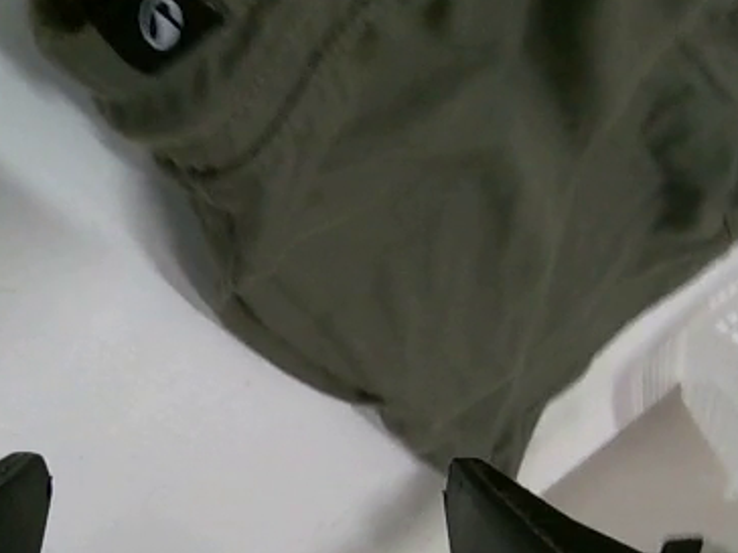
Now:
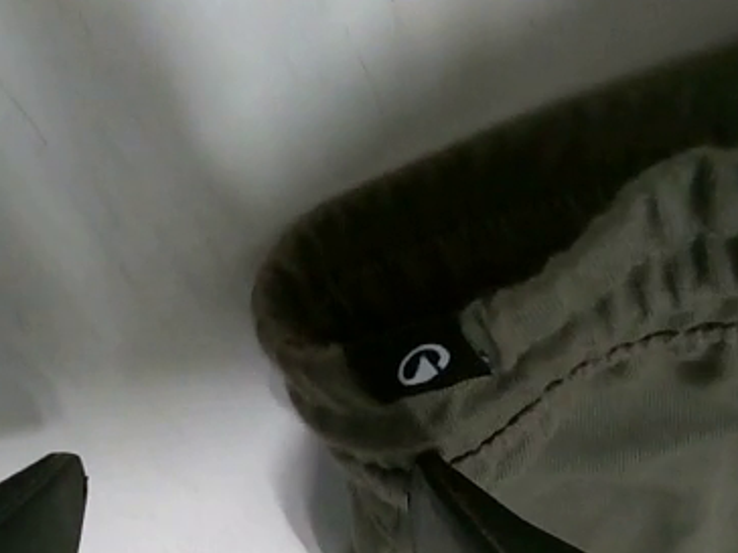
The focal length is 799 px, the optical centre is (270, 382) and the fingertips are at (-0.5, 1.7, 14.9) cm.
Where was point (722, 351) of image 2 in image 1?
out of view
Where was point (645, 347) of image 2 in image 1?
[380, 1]
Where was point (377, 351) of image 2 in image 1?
[118, 15]
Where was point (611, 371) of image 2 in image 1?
[366, 38]
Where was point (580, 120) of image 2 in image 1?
out of view
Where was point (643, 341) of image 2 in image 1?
out of view
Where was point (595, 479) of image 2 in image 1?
[408, 159]
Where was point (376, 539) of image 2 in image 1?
[223, 250]
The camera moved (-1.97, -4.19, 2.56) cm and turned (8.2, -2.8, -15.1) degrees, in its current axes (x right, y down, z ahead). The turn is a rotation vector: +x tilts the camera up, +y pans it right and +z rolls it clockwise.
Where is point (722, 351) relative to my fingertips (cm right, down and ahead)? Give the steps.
In image 1: out of view, so can't triangulate
Depth ≈ 13.8 cm
Right of the camera = (x − centre x) × depth / focal length = (722 − 270) × 13.8 / 799 = 7.8 cm
Down from the camera = (y − centre y) × depth / focal length = (351 − 382) × 13.8 / 799 = -0.5 cm
Offset = (right, down, depth) − fingertips = (7.8, -0.5, 13.8) − (-0.5, 1.7, 14.9) = (8.3, -2.2, -1.1) cm
Between the fingers? no
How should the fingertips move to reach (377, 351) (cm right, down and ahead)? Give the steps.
In image 1: (118, 15)
Lens distortion: small
Without the rotation = (118, 15) rotated by (-8.2, 2.8, 15.1) degrees = (245, 126)
Disparity in y = 126 − 351 = -225 px
Pixels from centre = 126 − 382 = -256 px
Depth = (focal length × move down − pixels from centre × move ahead) / disparity = (799 × (-4.19) − (-256) × 2.56) / (-225) = (-3347.81 − (-655.36)) / (-225) = -2692.45 / (-225) = 12.0 cm
Right of the camera = (x − centre x) × depth / focal length = (377 − 270) × 12.0 / 799 = 1.6 cm
Down from the camera = (y − centre y) × depth / focal length = (351 − 382) × 12.0 / 799 = -0.5 cm
Offset = (right, down, depth) − fingertips = (1.6, -0.5, 12.0) − (-0.5, 1.7, 14.9) = (2.1, -2.2, -2.9) cm
Between the fingers? no
